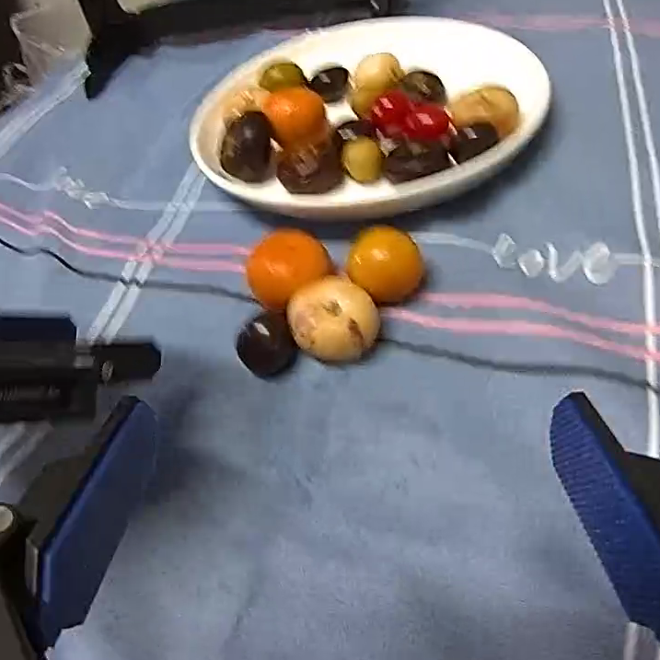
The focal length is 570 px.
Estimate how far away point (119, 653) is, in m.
0.17
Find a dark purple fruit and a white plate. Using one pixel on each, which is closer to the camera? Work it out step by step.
Dark purple fruit: pixel (264, 345), depth ≈ 26.7 cm
White plate: pixel (464, 54), depth ≈ 43.4 cm
Compare the depths: 26.7 < 43.4
Answer: dark purple fruit
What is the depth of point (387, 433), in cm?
23.9
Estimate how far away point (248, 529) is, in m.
0.21
